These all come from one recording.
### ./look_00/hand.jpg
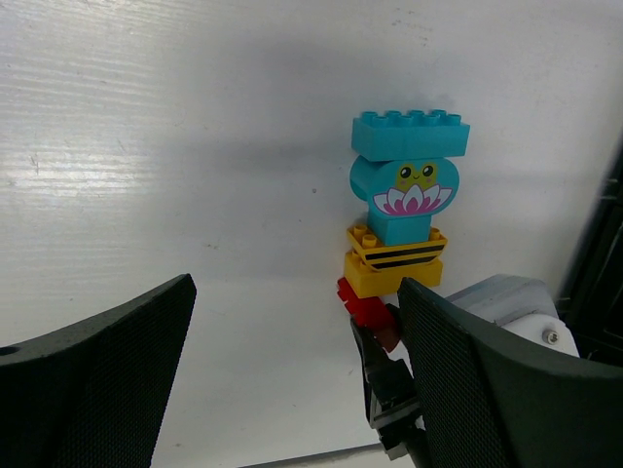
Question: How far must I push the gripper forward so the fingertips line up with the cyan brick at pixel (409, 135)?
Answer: approximately 9.9 cm

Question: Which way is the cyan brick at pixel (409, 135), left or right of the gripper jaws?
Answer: right

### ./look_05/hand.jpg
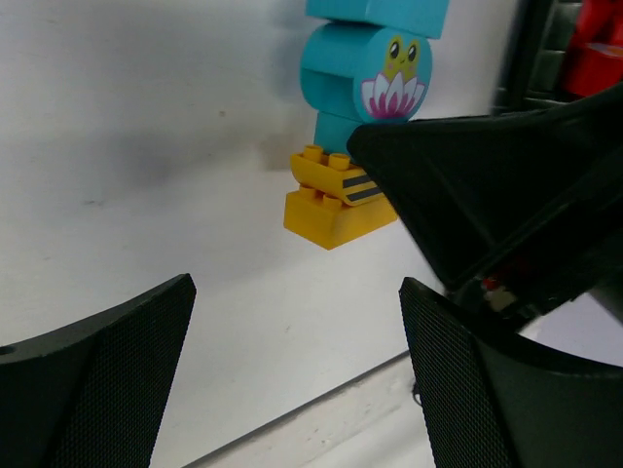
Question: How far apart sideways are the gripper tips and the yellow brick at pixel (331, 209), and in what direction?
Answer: right 1.5 cm

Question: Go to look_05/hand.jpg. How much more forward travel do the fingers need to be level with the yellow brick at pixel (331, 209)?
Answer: approximately 3.8 cm

